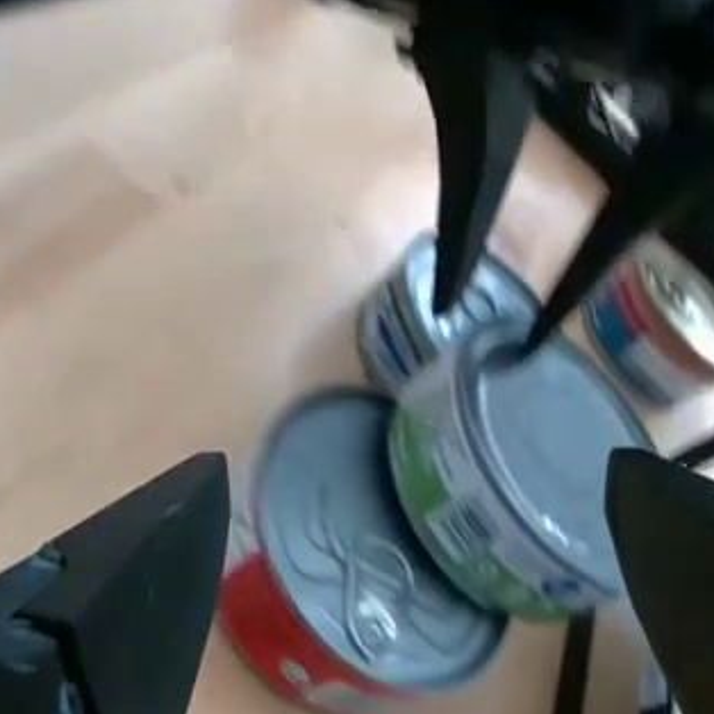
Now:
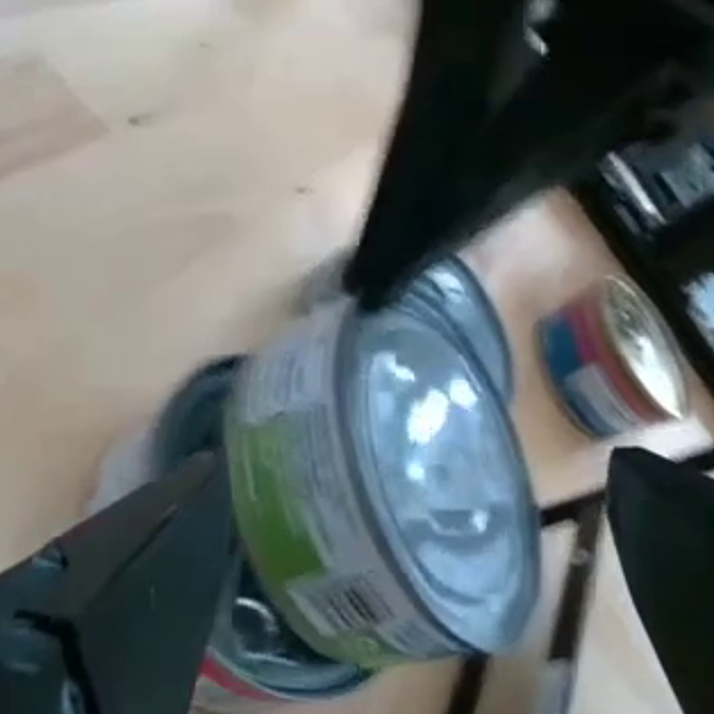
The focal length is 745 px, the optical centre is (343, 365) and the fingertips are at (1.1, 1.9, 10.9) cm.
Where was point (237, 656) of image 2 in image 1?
[365, 657]
